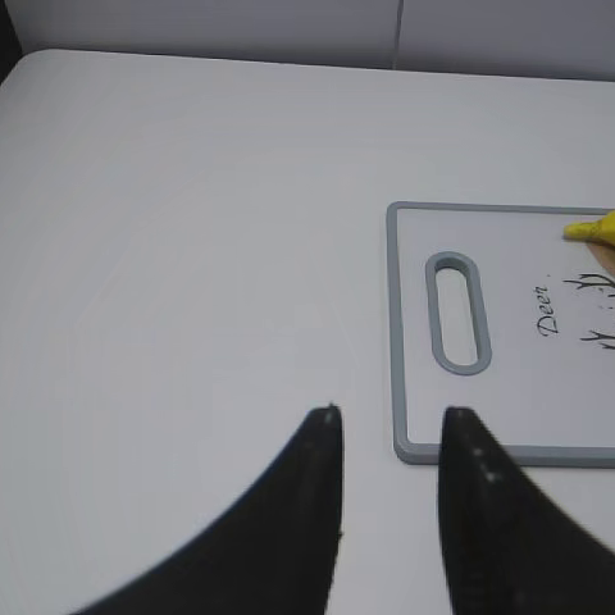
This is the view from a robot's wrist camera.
| TCP to the board @ (409, 386) along tool axis | 26.0cm. |
| lateral move to align with the board @ (409, 386) | Right 1.6cm. |
